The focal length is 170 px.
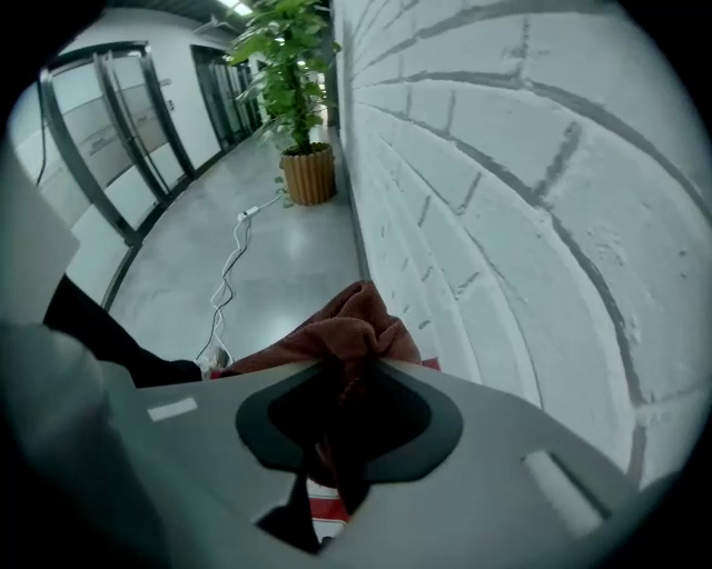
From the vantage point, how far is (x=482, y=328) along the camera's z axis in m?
0.123

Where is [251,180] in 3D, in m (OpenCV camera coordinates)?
(-1.154, -1.116, 1.522)

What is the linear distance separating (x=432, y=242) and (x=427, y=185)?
0.073 meters

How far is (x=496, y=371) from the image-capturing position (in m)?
0.103

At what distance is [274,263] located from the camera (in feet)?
2.845

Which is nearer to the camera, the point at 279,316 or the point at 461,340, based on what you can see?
the point at 461,340

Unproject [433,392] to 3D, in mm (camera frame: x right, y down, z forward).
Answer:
(34, 49, 63)

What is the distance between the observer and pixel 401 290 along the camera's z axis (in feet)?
1.101

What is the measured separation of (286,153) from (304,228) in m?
0.596

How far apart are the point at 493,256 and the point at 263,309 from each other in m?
0.837

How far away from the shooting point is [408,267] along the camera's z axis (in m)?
0.282

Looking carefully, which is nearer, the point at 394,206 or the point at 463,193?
the point at 463,193

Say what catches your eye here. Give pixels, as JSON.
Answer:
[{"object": "cloth", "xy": [345, 316]}]

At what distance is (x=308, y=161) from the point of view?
88.8cm

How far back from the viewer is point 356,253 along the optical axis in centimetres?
86.1

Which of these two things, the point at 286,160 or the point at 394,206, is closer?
the point at 394,206

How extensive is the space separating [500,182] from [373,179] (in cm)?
44.2

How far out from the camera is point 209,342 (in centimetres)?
63.7
